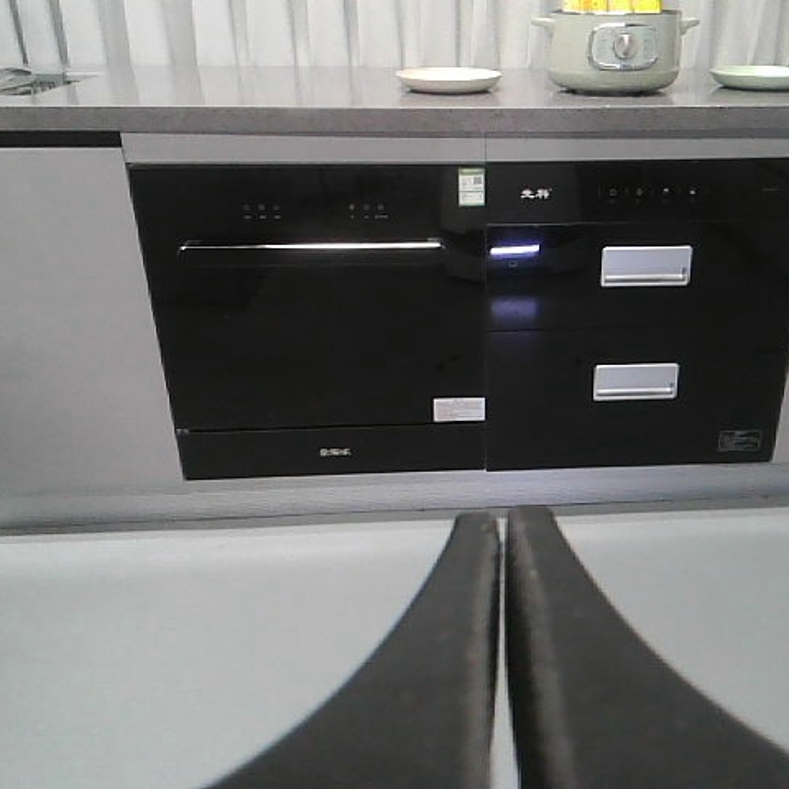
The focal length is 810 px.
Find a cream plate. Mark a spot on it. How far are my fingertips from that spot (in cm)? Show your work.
Where the fingertips would meet: at (501, 564), depth ≈ 12.0 cm
Cream plate: at (439, 78), depth ≈ 154.9 cm
Ahead = object depth − fingertip depth = 154.9 − 12.0 = 142.9 cm
Right of the fingertips ≈ -11.3 cm
Down from the fingertips ≈ -56.9 cm
Straight-line distance = √(ahead² + right² + down²) = √(142.9² + (-11.3)² + (-56.9)²) = 154.2 cm
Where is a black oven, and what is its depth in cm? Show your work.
Pixel: (318, 295)
Edges: (156, 322), (481, 319)
Span in the image = √((481 − 156)² + (322 − 319)²) = 325 px
Real span ≈ 57.2 cm
Depth = focal length × real span / span in the image = 810 × 57.2 / 325 = 142.6 cm
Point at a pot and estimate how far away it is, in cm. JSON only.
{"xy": [604, 53], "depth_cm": 138.7}
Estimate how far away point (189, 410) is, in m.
1.517
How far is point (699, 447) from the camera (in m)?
1.650
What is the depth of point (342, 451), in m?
1.587
